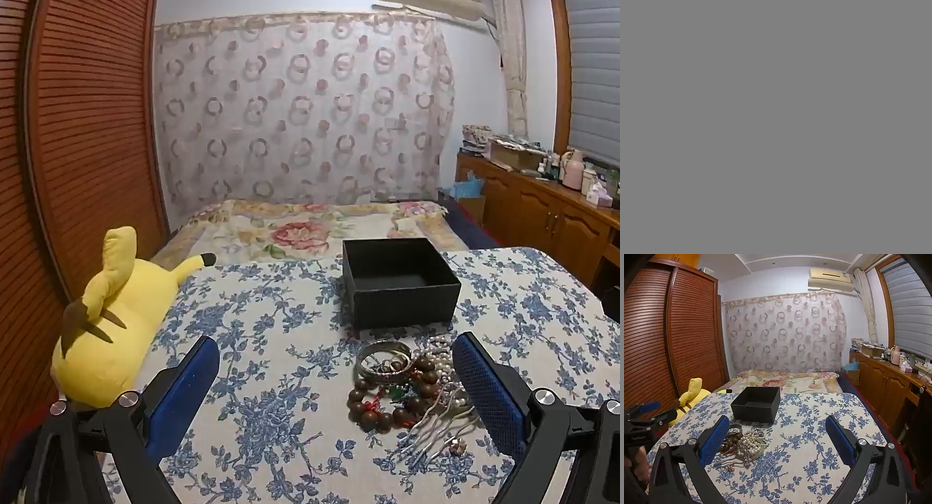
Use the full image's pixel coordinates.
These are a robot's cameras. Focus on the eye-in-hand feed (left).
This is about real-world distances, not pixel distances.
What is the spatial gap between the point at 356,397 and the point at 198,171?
2.206 metres

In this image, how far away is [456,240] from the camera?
1.157 metres

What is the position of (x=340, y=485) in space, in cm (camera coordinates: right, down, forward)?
(1.8, 17.9, 16.9)

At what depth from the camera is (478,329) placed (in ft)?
1.002

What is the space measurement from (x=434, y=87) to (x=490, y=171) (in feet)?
2.606

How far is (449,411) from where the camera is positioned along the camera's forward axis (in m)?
0.215

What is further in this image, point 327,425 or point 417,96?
point 417,96

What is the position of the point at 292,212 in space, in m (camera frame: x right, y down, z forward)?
(-0.090, -0.206, 1.498)

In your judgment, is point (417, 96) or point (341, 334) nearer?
point (341, 334)

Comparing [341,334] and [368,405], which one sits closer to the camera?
[368,405]

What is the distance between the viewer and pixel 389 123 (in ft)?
6.572

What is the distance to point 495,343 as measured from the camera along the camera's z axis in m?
0.280

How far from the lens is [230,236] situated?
1.215 metres

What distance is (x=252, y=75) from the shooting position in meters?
1.808

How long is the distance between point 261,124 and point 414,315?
2.003 meters

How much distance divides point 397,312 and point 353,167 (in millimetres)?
1991

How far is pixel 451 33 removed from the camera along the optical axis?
1.656m
